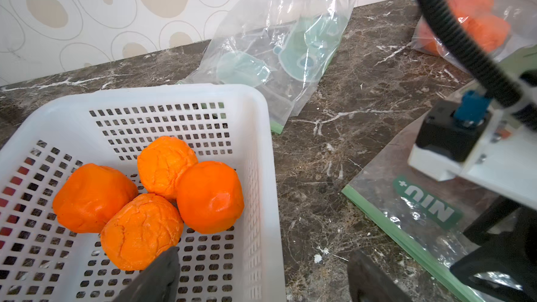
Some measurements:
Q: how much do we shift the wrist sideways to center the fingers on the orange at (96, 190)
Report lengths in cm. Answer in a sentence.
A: Centering the tool tip on the orange at (96, 190) calls for a sideways translation of 16.7 cm to the left.
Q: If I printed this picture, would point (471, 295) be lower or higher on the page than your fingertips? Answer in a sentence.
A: In the picture, point (471, 295) appears lower than the fingertips.
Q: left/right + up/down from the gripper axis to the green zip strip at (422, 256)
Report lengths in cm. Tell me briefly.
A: Go 18.0 cm to the right and 11.6 cm down.
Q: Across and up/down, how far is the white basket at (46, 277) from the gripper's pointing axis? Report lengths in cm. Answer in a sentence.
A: The gripper should go 21.5 cm to the left and 11.4 cm down.
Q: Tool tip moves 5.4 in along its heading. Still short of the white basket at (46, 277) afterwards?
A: No.
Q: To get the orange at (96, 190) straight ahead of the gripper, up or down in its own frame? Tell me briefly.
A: The gripper should go down.
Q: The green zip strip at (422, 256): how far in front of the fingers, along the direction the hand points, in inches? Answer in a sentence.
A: The forward offset of the green zip strip at (422, 256) from the gripper's fingertips along the gripper's axis is 3.4 in.
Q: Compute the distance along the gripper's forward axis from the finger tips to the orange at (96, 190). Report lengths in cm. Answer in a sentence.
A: The forward offset of the orange at (96, 190) from the gripper's fingertips along the gripper's axis is 10.3 cm.
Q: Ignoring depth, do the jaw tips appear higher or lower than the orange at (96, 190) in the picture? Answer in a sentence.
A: The jaw tips are lower in the picture.
